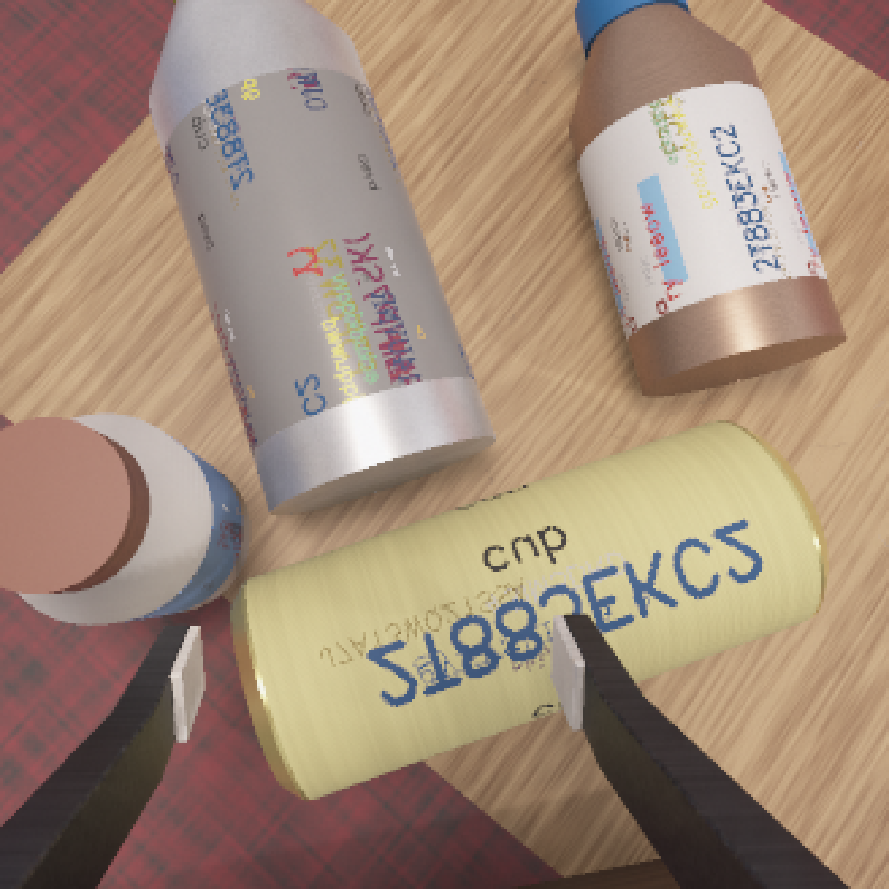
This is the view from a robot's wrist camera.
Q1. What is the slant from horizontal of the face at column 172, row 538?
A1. 66°

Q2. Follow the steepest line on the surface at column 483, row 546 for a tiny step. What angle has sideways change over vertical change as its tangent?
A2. 53°

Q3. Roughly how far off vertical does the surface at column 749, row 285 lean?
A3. 80°

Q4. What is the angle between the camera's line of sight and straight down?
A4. 10°

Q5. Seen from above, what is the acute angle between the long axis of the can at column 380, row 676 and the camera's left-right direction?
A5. 19°

